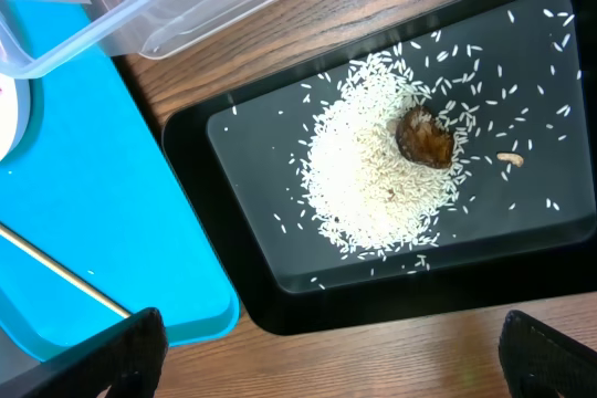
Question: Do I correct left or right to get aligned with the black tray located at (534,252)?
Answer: right

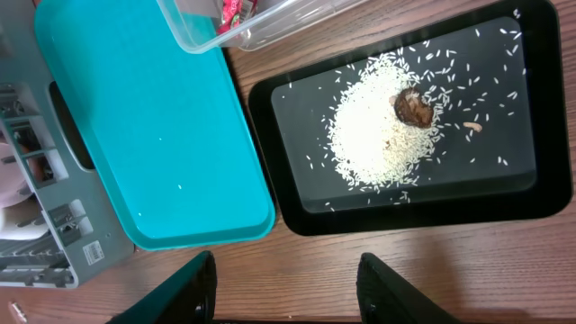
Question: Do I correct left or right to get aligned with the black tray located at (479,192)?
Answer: right

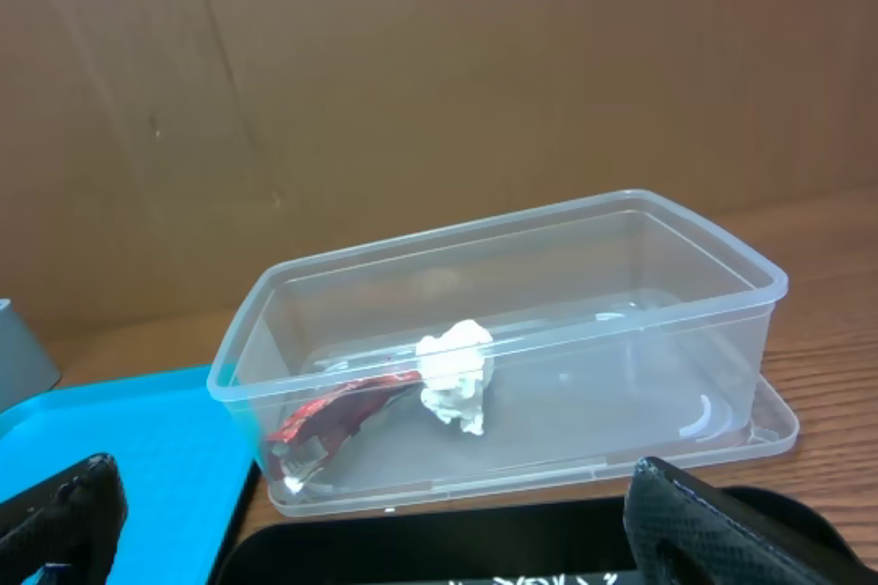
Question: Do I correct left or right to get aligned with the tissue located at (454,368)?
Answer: right

